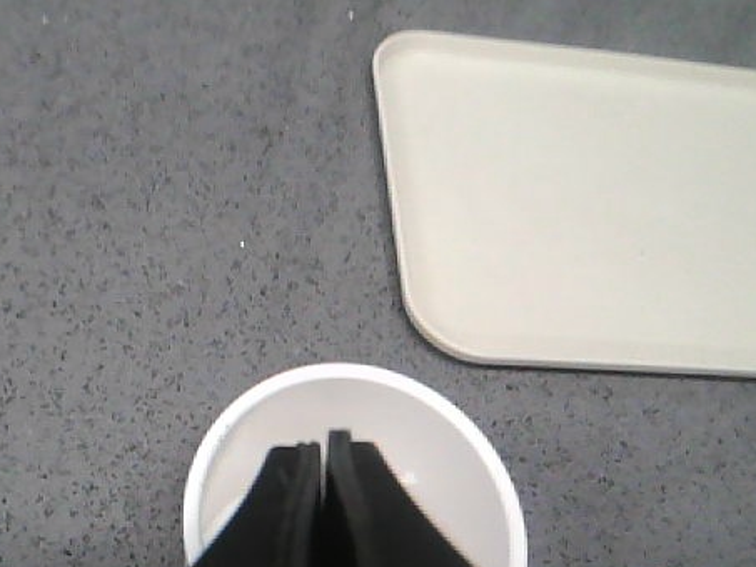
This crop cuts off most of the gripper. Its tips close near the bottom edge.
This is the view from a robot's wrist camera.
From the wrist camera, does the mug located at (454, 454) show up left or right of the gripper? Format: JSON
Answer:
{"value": "right"}
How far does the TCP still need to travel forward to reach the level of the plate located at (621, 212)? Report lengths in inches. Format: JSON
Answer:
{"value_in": 12.6}
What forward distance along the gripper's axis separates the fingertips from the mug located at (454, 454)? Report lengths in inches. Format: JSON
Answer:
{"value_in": 4.8}
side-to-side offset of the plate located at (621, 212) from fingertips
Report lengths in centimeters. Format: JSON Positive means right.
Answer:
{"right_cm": 16.0}
